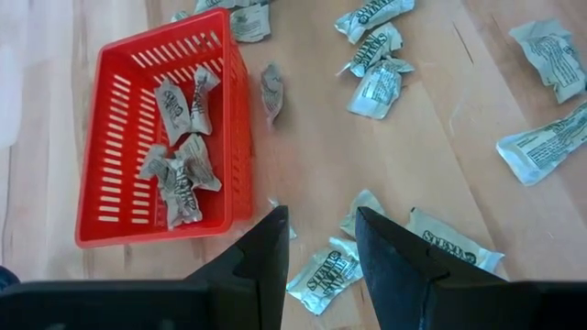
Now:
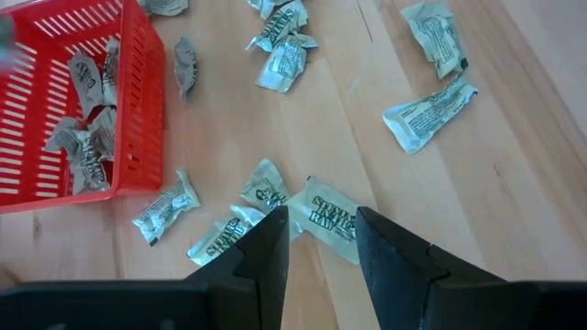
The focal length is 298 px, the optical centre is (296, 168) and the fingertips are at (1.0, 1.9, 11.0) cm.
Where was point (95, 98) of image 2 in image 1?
[182, 125]
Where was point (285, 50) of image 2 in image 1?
[381, 76]
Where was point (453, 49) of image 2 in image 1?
[577, 72]
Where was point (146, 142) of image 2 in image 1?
[242, 172]
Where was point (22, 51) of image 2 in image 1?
[119, 83]
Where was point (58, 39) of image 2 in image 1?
[148, 70]
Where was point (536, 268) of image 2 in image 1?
out of view
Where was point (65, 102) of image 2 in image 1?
[152, 129]
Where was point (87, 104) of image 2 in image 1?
[174, 131]
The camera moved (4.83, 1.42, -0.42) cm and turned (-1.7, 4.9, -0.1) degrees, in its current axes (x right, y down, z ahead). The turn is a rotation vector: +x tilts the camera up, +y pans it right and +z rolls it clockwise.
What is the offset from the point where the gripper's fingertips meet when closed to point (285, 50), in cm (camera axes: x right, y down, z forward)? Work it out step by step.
Same point in image 1: (381, 76)
Lens distortion: small
With the camera's turn undone = (381, 76) rotated by (1.7, -4.9, 0.1) degrees = (355, 68)
Disparity in x = 355 - 285 = 70 px
Pixels from centre = 355 - 296 = 59 px
Depth = (focal length · move right - pixels from centre · move ahead) / disparity = (298 · 4.83 - 59 · (-0.42)) / 70 = (1439.34 - (-24.78)) / 70 = 1464.12 / 70 = 20.9 cm
Right of the camera = (x - centre x) · depth / focal length = (285 - 296) · 20.9 / 298 = -0.8 cm
Down from the camera = (y - centre y) · depth / focal length = (50 - 168) · 20.9 / 298 = -8.3 cm
From the fingertips = (right, down, depth) - fingertips = (-0.8, -8.3, 20.9) - (1.0, 1.9, 11.0) = (-1.8, -10.2, 9.9) cm
Between the fingers? no
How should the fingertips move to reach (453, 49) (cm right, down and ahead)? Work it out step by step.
Same point in image 1: (577, 72)
Lens distortion: small
With the camera's turn undone = (577, 72) rotated by (1.7, -4.9, 0.1) degrees = (535, 70)
Disparity in x = 535 - 453 = 82 px
Pixels from centre = 535 - 296 = 239 px
Depth = (focal length · move right - pixels from centre · move ahead) / disparity = (298 · 4.83 - 239 · (-0.42)) / 82 = (1439.34 - (-100.38)) / 82 = 1539.72 / 82 = 18.8 cm
Right of the camera = (x - centre x) · depth / focal length = (453 - 296) · 18.8 / 298 = 9.9 cm
Down from the camera = (y - centre y) · depth / focal length = (49 - 168) · 18.8 / 298 = -7.5 cm
From the fingertips = (right, down, depth) - fingertips = (9.9, -7.5, 18.8) - (1.0, 1.9, 11.0) = (8.9, -9.4, 7.8) cm
Between the fingers? no
